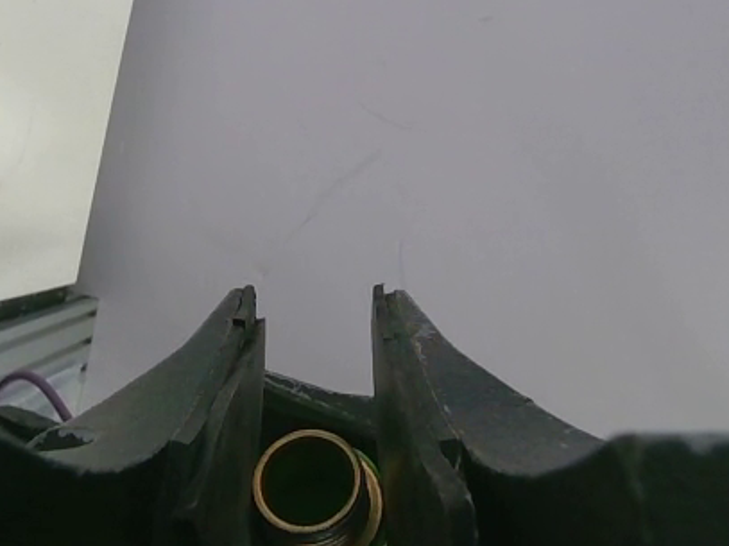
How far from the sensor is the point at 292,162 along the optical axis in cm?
69.5

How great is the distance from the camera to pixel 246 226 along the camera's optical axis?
70.9 cm

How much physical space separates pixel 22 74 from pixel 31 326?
0.767 ft

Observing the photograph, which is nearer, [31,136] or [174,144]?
[31,136]

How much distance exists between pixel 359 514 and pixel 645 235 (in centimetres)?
61.7

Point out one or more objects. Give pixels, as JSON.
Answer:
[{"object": "green faucet", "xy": [323, 525]}]

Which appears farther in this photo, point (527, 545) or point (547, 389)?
point (547, 389)

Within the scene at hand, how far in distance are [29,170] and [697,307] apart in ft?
1.997

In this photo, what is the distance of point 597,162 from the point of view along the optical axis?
0.670 meters

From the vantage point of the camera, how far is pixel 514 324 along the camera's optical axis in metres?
0.702

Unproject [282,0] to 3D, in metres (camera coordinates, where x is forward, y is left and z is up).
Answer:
(0.669, 0.081, 0.267)

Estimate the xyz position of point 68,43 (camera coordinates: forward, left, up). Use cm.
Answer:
(54.2, 23.8, 18.4)

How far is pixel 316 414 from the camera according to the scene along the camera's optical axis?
18.9cm

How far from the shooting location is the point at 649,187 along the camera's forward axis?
0.670 m

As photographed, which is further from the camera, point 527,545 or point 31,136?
point 31,136

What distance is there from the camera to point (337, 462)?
130 millimetres

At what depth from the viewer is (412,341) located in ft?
0.365

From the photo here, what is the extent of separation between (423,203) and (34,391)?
40.1 centimetres
